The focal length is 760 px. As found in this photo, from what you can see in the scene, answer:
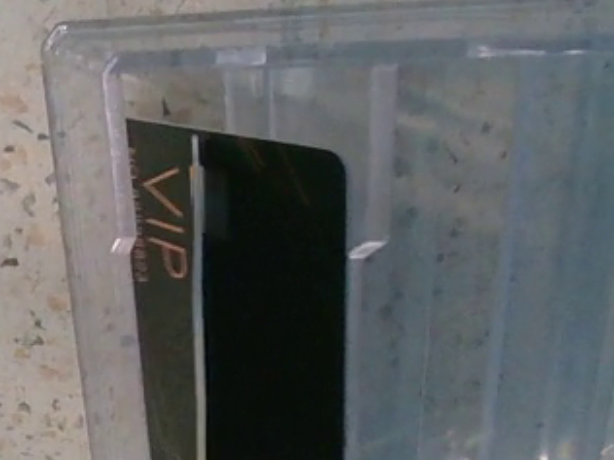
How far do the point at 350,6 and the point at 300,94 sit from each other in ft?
0.055

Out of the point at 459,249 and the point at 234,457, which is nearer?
the point at 234,457

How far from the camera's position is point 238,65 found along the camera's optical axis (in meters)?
0.138

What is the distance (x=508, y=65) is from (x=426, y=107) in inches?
0.61

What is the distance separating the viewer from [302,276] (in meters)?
0.087

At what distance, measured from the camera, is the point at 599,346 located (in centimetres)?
16.3

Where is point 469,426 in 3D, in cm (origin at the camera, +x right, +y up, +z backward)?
(3.4, -4.2, -16.6)

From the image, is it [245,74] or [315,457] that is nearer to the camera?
[315,457]

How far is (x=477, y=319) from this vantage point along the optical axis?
0.158 metres

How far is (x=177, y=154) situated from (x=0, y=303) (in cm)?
7.8

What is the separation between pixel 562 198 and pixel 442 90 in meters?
0.032

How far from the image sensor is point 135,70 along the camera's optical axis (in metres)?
0.137

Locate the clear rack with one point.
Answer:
(78, 284)

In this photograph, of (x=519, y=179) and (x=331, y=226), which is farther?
(x=519, y=179)

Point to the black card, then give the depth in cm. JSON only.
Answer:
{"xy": [269, 363], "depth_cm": 9.0}

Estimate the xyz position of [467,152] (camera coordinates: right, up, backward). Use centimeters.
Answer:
(2.9, 1.4, -14.8)

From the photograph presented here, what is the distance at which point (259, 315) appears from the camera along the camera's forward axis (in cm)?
8.9

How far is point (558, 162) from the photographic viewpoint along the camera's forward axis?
5.92 inches

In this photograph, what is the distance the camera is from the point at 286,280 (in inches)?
3.46
